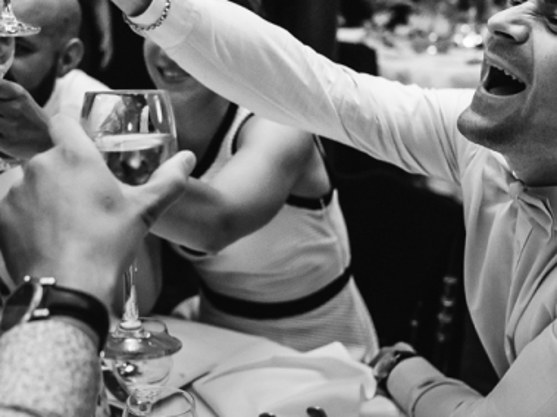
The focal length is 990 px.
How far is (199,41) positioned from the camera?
6.05ft

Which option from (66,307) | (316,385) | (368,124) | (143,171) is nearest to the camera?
(66,307)

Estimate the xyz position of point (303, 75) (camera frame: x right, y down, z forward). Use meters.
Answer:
(0.05, -0.26, 1.99)

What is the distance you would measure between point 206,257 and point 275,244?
17 cm

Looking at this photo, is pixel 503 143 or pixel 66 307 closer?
pixel 66 307

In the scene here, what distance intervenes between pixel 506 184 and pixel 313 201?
62cm

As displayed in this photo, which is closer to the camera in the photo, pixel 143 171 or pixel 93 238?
pixel 93 238

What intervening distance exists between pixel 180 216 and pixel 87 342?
1137mm

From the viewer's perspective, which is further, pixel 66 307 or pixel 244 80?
pixel 244 80

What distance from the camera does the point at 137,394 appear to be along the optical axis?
4.29 ft

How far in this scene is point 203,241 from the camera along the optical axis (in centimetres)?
198

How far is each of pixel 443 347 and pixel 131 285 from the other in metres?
0.93

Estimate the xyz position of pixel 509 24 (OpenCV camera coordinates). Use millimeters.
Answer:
(408, -329, 1817)

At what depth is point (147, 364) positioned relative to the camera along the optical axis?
65.6 inches

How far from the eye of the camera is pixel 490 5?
22.9ft

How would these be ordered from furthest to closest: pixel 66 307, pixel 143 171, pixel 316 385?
pixel 316 385
pixel 143 171
pixel 66 307

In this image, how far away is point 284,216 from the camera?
243 centimetres

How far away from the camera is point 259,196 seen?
2169 millimetres

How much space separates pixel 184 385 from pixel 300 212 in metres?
0.73

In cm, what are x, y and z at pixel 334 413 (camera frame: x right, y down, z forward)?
(9, 35, 172)

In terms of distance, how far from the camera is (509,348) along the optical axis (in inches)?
76.3

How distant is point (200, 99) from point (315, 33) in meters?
2.91

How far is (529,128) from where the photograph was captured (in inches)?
71.2
